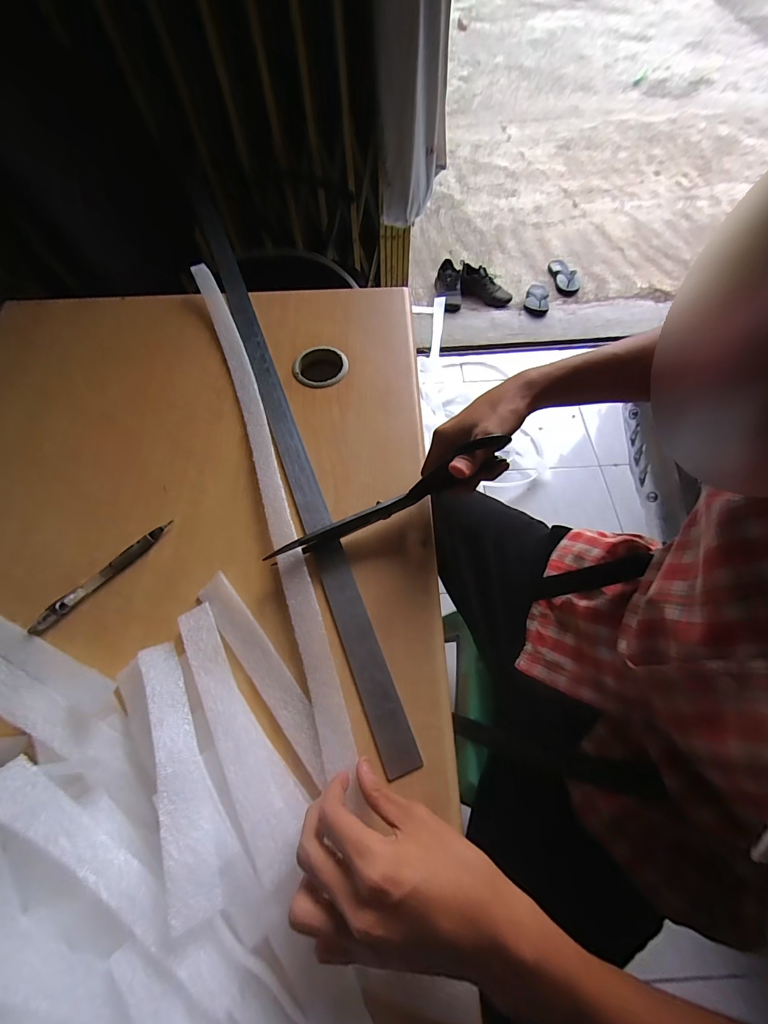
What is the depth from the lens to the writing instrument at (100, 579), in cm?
36.0
